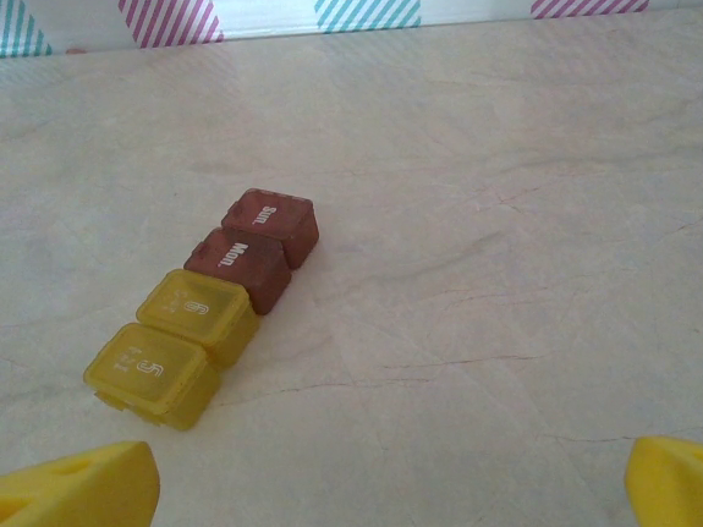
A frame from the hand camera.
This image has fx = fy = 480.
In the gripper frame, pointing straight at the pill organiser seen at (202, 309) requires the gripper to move down.
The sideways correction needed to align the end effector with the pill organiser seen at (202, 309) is 74 mm left.
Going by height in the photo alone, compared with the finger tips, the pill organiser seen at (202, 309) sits higher.
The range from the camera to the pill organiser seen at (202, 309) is 190 mm.
